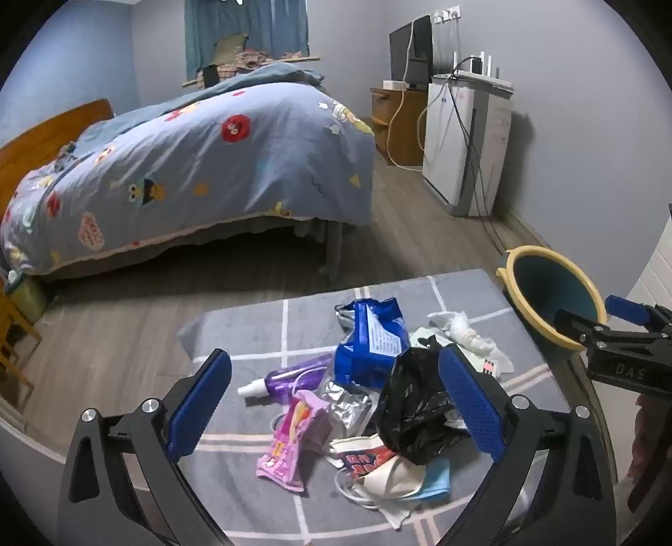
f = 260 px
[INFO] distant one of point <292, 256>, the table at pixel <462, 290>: Point <292, 256>
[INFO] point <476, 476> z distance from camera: 199 millimeters
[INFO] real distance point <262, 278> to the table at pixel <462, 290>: 595 millimeters
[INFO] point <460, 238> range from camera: 928 millimeters
